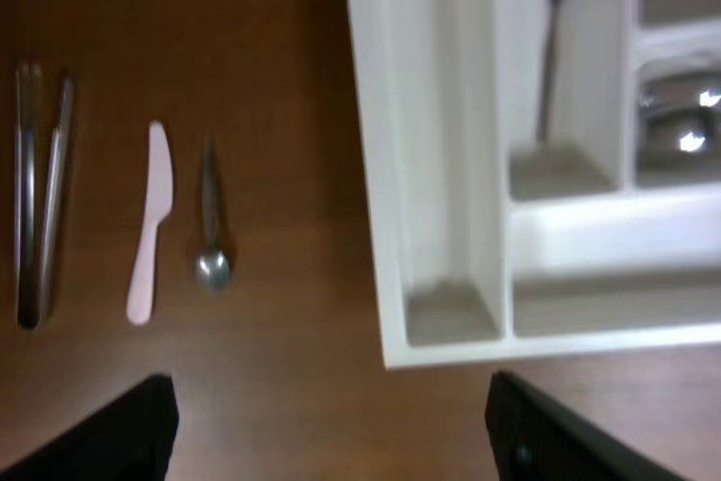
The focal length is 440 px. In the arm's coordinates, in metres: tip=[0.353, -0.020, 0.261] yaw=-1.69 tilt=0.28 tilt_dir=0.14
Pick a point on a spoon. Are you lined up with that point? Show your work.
Spoon: pixel (210, 262)
Spot straight below the gripper: (358, 221)
Error right in the image ≈ -0.127 m
Error up in the image ≈ -0.037 m
Image right, in the arm's axes = (cos(yaw), sin(yaw)) = (cos(-1.69), sin(-1.69)) = (-0.119, -0.993)
Image up, in the arm's axes = (-sin(yaw), cos(yaw)) = (0.993, -0.119)
Move = error right × image right + error up × image up = -0.127 × (-0.119, -0.993) + (-0.037) × (0.993, -0.119) = (-0.022, 0.131) m
Target = tip + move = (0.353, -0.020) + (-0.022, 0.131) = (0.331, 0.111) m
Length of the move = √((-0.022)² + 0.131²) = 0.133 m
Lined up (within 0.02 m)? 0.133 ≥ 0.02, so no
